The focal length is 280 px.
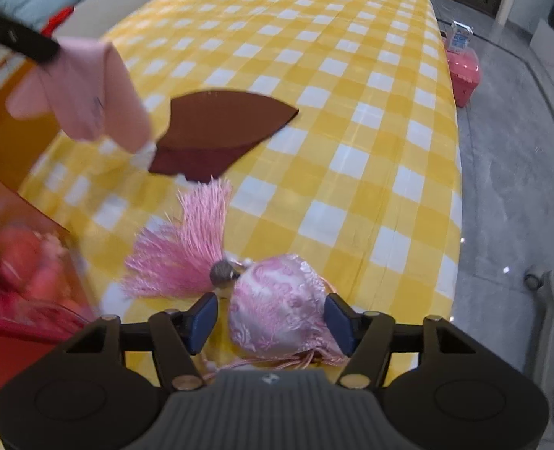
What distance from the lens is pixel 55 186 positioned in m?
0.236

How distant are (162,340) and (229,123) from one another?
0.213 metres

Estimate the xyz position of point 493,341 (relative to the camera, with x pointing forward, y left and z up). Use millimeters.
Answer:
(489, -515, -271)

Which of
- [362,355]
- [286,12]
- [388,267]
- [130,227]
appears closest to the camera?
[362,355]

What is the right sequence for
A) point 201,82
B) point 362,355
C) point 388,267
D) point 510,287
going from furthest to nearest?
point 510,287, point 201,82, point 388,267, point 362,355

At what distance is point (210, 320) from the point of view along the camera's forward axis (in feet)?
0.382

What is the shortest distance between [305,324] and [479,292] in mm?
636

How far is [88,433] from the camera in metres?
0.034

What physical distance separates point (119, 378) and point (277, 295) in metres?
0.091

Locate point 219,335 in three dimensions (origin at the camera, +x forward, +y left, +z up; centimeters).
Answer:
(17.2, 3.7, -7.1)

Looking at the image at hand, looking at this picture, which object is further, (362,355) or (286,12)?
(286,12)

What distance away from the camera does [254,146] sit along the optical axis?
0.766 feet

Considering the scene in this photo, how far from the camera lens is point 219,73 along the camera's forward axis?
0.286 meters

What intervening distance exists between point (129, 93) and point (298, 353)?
7.46 inches

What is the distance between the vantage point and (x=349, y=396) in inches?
1.97

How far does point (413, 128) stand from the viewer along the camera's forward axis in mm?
238

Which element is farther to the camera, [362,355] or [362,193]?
[362,193]

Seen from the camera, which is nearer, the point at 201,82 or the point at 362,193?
the point at 362,193

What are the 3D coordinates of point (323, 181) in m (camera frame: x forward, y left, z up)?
(0.216, -0.036, 0.033)

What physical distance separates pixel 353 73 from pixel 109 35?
476mm

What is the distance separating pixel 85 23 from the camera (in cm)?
47.1

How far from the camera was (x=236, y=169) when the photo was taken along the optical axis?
0.740 ft

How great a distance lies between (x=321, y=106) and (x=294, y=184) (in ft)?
0.303
